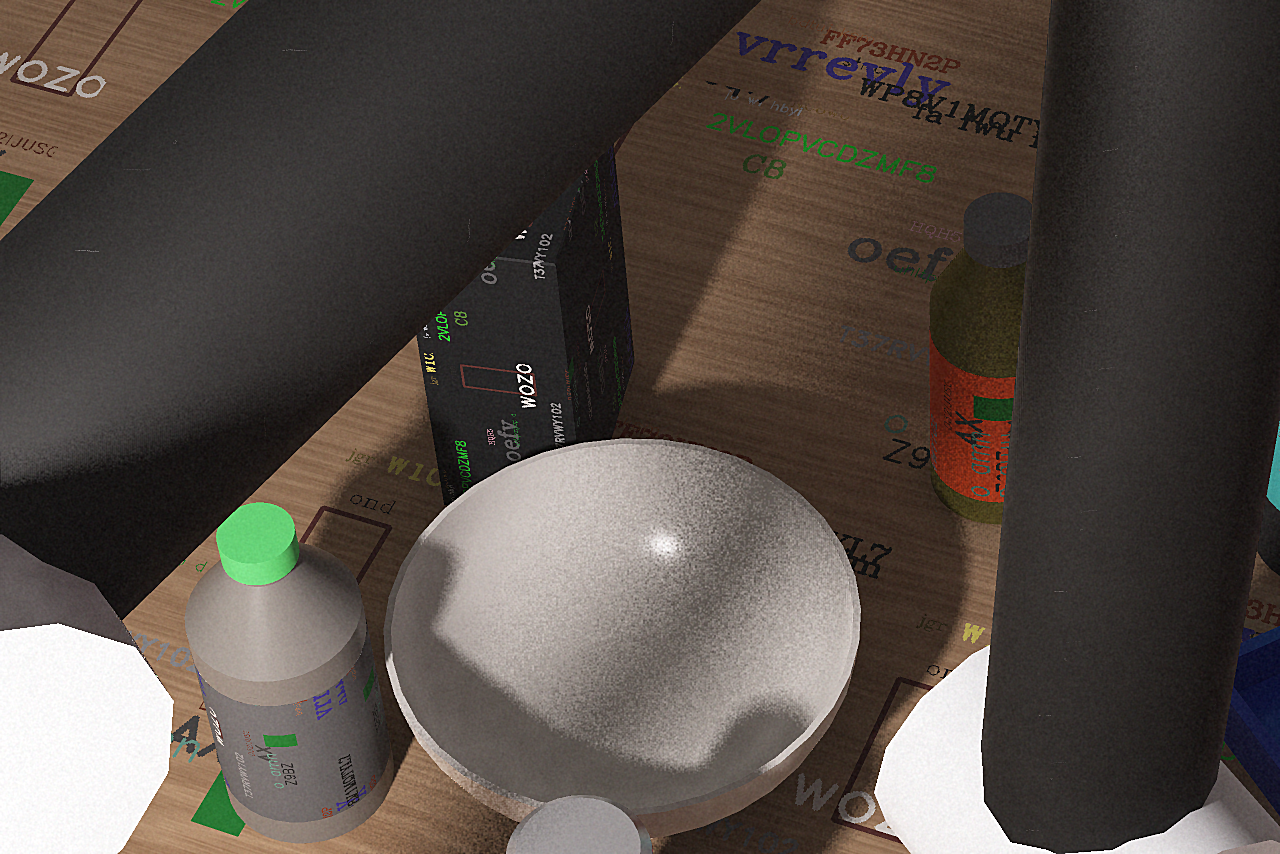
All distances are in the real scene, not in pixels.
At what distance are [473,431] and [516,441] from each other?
0.019m

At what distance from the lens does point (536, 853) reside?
1273 millimetres

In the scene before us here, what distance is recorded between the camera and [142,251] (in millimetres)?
775

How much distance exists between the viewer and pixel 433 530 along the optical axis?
146.6 cm

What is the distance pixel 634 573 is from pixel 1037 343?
46.6cm

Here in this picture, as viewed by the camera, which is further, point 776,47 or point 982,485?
point 776,47

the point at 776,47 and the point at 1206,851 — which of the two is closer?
the point at 1206,851

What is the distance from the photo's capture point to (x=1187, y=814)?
1214mm

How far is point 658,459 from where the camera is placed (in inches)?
58.83

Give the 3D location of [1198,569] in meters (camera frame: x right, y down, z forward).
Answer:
(0.174, 0.044, 1.109)

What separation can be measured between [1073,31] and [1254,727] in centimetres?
51.5

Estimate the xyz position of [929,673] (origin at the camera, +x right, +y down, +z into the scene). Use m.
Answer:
(0.121, 0.103, 1.482)

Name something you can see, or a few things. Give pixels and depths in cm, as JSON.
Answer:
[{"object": "bottle", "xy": [977, 357], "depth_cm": 145.5}]

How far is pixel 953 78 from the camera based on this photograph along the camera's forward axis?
1.716m

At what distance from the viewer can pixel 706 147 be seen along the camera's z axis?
66.75 inches

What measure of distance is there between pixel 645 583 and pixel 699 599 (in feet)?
0.080

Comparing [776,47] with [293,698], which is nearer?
[293,698]

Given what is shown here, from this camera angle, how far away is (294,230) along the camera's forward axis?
77.5 centimetres
